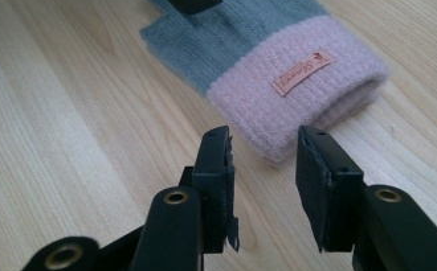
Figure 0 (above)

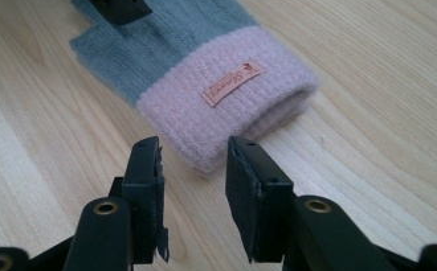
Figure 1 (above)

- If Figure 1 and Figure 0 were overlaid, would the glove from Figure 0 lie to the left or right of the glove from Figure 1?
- Right.
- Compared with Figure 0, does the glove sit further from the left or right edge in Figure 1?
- Right.
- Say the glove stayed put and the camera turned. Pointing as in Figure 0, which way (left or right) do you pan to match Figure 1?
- Right.
